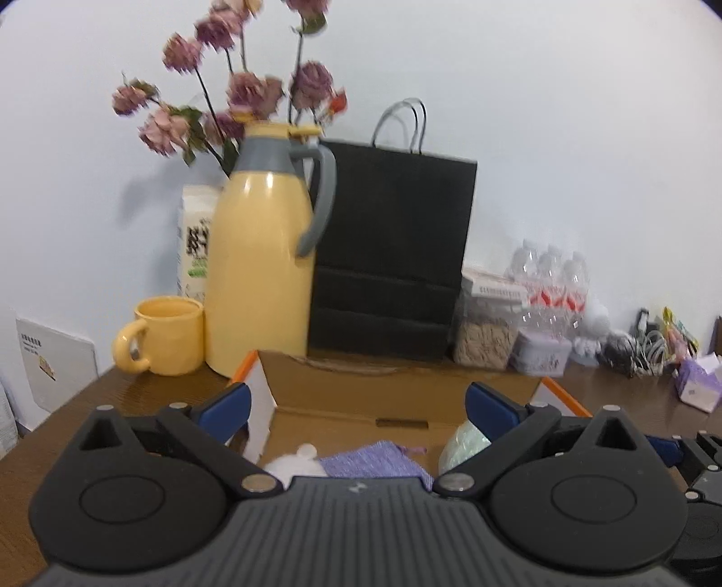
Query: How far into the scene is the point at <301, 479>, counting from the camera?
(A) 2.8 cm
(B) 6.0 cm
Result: B
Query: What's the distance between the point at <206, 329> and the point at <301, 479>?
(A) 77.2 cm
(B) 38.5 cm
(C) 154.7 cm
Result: B
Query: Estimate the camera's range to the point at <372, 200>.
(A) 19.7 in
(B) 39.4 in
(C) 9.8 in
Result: A
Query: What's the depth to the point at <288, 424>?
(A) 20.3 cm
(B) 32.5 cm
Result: B
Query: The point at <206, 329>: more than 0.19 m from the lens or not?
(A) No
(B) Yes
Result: B
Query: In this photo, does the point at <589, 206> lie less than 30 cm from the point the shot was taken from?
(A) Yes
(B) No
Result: B
